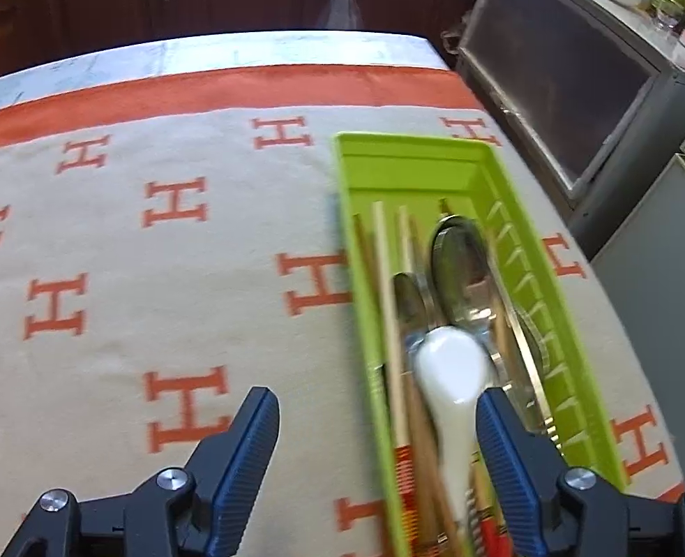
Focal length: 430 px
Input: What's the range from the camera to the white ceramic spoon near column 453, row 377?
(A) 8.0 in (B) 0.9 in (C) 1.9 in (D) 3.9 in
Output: A
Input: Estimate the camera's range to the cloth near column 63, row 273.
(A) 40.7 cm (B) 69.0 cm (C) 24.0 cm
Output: C
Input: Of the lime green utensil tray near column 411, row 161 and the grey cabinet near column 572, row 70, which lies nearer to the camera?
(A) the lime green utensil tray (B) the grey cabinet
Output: A
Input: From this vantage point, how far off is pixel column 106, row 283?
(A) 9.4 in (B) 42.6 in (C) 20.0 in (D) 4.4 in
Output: A
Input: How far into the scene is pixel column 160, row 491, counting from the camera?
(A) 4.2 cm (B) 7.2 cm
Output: B
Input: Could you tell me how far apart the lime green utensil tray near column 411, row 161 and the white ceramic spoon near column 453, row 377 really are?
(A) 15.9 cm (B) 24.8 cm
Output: A
